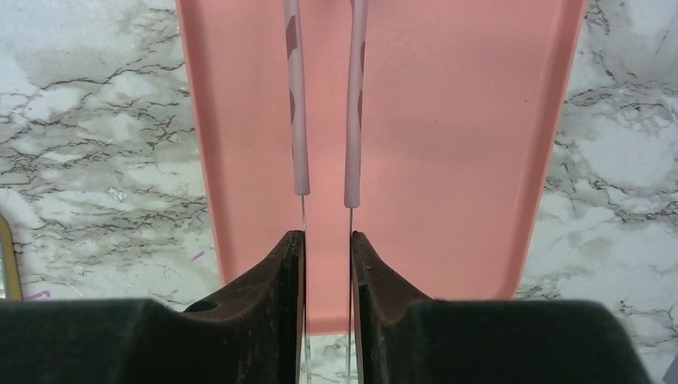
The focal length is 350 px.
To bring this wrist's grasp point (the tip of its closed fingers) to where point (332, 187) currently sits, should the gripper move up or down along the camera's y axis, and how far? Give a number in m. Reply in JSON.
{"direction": "up", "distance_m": 0.023}

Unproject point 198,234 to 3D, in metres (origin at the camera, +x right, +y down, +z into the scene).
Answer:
(-0.098, 0.028, 0.239)

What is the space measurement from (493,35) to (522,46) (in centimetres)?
2.0

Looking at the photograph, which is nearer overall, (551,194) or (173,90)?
(173,90)

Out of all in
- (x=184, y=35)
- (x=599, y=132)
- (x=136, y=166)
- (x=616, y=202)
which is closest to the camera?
(x=184, y=35)

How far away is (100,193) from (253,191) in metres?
0.10

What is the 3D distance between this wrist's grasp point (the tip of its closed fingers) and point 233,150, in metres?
0.10

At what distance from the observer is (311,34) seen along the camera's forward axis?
195mm

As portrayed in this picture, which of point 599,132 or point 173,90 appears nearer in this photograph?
point 173,90

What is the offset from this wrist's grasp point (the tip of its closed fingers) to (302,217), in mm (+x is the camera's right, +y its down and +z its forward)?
(-21, -3, 88)

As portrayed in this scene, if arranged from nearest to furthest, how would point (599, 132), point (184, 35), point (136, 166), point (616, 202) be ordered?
point (184, 35) → point (136, 166) → point (599, 132) → point (616, 202)

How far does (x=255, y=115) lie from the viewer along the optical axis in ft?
0.69

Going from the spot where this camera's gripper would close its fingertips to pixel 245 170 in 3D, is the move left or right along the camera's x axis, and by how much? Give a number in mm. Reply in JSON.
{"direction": "left", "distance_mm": 56}

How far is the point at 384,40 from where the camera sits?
0.655 feet

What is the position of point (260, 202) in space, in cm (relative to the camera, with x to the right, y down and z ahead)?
(-5.4, 0.6, 23.1)

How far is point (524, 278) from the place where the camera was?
0.28m

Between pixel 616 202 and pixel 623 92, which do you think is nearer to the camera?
pixel 623 92

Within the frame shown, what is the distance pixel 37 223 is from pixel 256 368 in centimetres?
24.7

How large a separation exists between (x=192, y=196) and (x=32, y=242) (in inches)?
4.46

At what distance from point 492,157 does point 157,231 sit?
23.2 cm

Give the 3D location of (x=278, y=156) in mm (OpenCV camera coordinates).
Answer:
(-39, -24, 220)

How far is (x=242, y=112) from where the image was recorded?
20.7 cm

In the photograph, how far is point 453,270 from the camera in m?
0.27

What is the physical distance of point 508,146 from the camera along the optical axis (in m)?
0.23

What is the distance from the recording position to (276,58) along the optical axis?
198 millimetres

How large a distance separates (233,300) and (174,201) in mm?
177

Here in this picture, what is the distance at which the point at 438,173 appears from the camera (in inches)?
9.23
